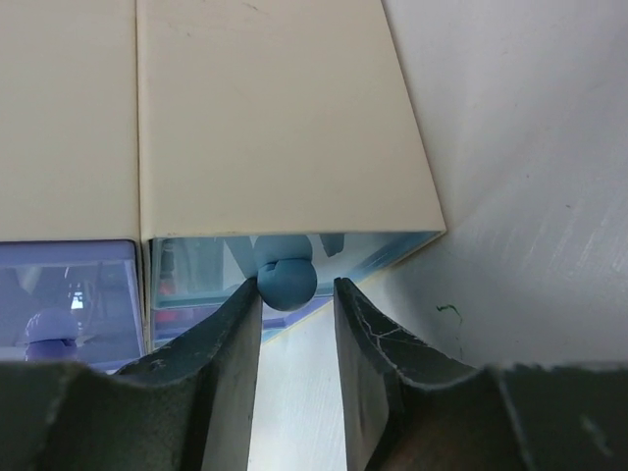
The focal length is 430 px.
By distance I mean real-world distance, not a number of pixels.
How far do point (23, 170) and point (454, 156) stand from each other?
4.05 inches

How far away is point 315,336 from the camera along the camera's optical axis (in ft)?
0.718

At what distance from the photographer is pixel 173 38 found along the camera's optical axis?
0.350 feet

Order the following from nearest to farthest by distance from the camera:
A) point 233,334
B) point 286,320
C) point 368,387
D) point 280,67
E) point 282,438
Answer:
point 368,387 < point 233,334 < point 280,67 < point 286,320 < point 282,438

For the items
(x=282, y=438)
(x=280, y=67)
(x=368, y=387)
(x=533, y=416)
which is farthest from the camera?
(x=282, y=438)

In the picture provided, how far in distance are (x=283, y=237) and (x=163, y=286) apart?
0.041 metres

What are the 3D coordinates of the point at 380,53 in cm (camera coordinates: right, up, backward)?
(2.1, 5.7, -13.3)

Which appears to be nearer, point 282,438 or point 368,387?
point 368,387

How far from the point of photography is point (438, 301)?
0.125 meters

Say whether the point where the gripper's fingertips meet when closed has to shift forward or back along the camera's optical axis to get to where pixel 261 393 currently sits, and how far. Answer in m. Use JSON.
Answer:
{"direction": "forward", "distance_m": 0.178}

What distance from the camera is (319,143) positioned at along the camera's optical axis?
0.361ft

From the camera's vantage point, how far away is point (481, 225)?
0.355ft

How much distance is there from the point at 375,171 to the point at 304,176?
0.021 m

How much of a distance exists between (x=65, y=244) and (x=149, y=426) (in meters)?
0.052

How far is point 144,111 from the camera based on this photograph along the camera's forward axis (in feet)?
0.317

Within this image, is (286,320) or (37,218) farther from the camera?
(286,320)

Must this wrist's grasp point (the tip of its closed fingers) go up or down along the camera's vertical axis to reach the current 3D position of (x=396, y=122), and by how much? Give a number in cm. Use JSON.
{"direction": "up", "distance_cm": 5.0}

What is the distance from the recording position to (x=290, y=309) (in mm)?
135

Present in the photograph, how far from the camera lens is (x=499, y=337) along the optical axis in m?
0.104

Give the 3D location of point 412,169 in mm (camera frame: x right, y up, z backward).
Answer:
(27, 18, -119)

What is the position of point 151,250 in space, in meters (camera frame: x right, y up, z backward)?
(-0.036, -0.003, -0.093)

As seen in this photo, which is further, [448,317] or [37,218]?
[448,317]

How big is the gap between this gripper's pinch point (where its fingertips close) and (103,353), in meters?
0.116

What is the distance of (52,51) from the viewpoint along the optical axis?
9.6 centimetres

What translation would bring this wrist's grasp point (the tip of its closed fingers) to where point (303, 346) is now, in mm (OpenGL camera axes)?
(0, -45, -87)

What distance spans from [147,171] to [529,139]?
0.084m

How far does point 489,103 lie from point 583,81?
0.024 m
